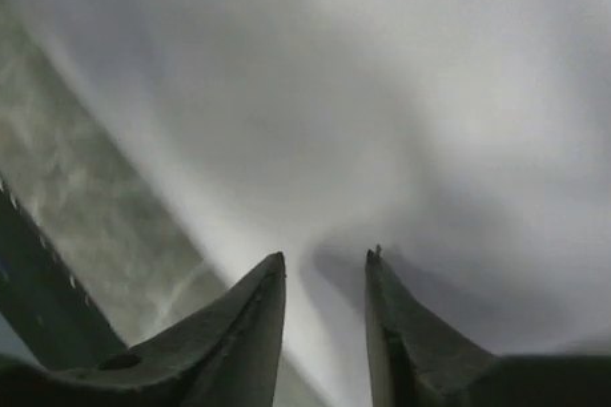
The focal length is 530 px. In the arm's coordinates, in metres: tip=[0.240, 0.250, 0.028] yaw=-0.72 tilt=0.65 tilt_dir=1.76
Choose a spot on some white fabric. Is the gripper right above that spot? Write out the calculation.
White fabric: at (489, 81)
Going straight down, the gripper lands at: (355, 237)
Gap right in the image ~ 0.036 m
Gap up in the image ~ 0.054 m
Image right, in the arm's axes = (cos(yaw), sin(yaw)) = (cos(-0.72), sin(-0.72)) = (0.752, -0.659)
Image up, in the arm's axes = (-sin(yaw), cos(yaw)) = (0.659, 0.752)
Move = gap right * image right + gap up * image up = 0.036 * (0.752, -0.659) + 0.054 * (0.659, 0.752) = (0.063, 0.017) m
Target = tip + move = (0.240, 0.250) + (0.063, 0.017) = (0.303, 0.267) m
Length of the move = sqrt(0.063**2 + 0.017**2) = 0.065 m
Lined up (within 0.02 m)? 0.065 >= 0.02, so no
